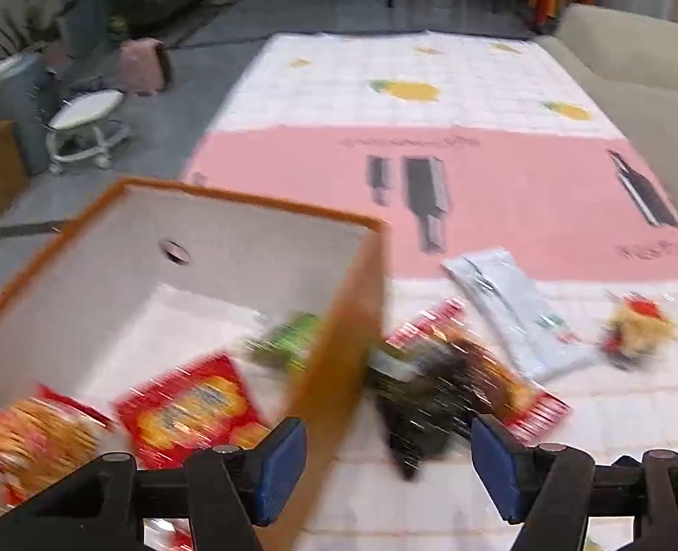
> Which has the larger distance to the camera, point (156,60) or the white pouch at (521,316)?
Point (156,60).
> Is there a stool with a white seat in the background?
Yes, a stool with a white seat stands on the floor at the upper left.
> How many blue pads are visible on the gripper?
There are two blue pads, one on each jaw.
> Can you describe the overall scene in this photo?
A gripper with two dark jaws with blue pads is above a table covered by a patterned cloth. On the left is an open container with colorful packets inside, and more packets lie on the cloth to its right. A grey floor, a stool and part of a beige sofa are visible in the background.
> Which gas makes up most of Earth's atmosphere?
Nitrogen makes up most of Earth's atmosphere.
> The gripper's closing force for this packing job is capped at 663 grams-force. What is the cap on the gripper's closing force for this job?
The closing force is capped at 663 grams-force.
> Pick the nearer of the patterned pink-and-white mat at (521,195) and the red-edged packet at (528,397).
The red-edged packet.
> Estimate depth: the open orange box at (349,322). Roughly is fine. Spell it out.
Twenty-six centimetres.
